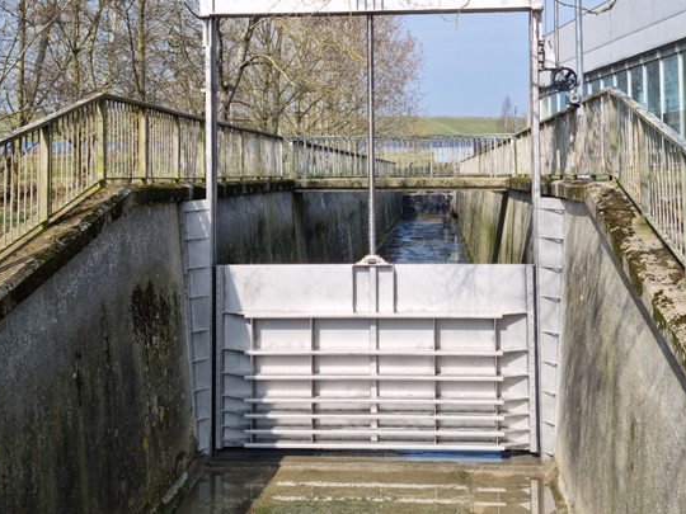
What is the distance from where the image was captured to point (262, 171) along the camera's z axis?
14527mm

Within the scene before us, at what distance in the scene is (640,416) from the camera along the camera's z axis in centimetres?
495

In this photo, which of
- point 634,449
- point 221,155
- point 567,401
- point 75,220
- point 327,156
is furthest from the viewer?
point 327,156

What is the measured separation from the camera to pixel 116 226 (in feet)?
24.3

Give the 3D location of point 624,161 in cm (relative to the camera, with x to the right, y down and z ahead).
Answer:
(267, -90, 685)

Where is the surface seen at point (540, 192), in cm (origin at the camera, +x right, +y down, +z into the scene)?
(270, -89, 996)

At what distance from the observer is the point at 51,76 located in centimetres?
1646

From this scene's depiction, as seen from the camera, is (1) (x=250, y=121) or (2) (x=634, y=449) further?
(1) (x=250, y=121)

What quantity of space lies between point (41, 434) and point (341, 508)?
3638 mm

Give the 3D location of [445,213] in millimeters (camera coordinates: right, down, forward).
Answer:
(8918, -3765, 63801)

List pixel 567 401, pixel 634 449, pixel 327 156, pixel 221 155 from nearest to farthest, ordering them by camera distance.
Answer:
pixel 634 449, pixel 567 401, pixel 221 155, pixel 327 156

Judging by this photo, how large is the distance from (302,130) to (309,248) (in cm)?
1210

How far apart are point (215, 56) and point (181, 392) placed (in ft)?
15.4

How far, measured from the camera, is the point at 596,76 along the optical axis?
2546 cm

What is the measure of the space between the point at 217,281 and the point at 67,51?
10.6 metres

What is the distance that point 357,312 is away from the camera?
9347 mm

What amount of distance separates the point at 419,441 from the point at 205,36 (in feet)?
19.9

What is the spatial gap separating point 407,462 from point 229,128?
6062 millimetres

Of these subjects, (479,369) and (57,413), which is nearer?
(57,413)

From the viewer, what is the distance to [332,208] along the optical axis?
23693 millimetres

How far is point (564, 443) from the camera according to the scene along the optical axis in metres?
8.21

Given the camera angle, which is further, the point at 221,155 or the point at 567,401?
the point at 221,155

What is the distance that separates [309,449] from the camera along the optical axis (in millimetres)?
9898
